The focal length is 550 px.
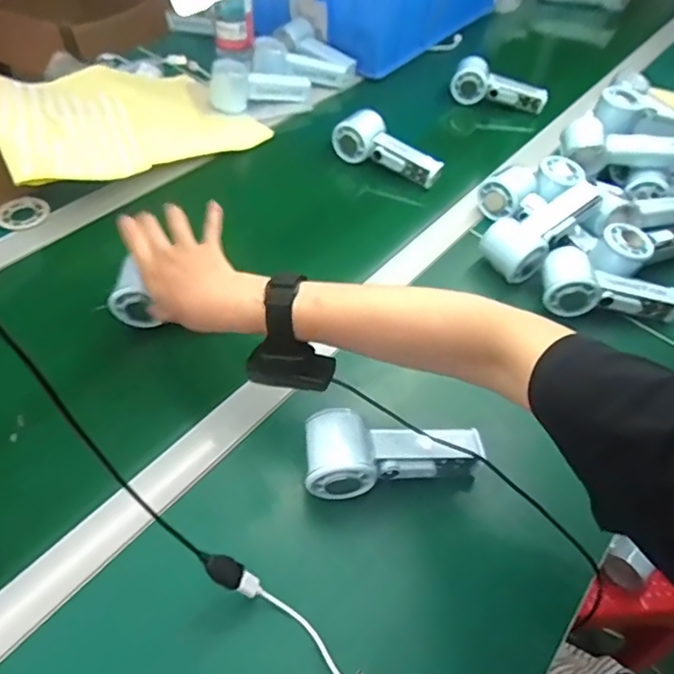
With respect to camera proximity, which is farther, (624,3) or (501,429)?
(624,3)

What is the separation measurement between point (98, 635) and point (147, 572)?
0.052m

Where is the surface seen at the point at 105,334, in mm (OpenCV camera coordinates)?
(-260, -3, 617)

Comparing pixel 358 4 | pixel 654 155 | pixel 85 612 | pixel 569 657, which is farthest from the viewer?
pixel 358 4

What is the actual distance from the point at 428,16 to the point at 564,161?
0.649 m

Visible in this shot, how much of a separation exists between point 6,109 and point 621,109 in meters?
0.815

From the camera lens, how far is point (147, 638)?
0.414 meters

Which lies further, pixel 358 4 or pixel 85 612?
pixel 358 4

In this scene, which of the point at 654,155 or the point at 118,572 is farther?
the point at 654,155

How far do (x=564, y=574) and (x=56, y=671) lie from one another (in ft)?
1.293

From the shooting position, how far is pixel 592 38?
1468mm

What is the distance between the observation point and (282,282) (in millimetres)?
430

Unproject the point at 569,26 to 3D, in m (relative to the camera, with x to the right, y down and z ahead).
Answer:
(0.613, -0.820, 1.449)

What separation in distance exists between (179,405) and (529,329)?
41.2 centimetres

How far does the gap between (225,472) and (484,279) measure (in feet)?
1.259

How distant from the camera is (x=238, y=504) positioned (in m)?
0.470

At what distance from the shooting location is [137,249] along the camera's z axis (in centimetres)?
48.3

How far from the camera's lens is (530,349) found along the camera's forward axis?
1.190 ft

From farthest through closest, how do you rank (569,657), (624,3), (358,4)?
(624,3) > (358,4) > (569,657)

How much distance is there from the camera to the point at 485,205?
0.727m

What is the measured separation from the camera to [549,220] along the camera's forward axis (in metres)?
0.696

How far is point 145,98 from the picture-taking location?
794 mm

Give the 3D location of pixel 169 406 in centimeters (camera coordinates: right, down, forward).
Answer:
(-19.1, 8.0, 62.6)
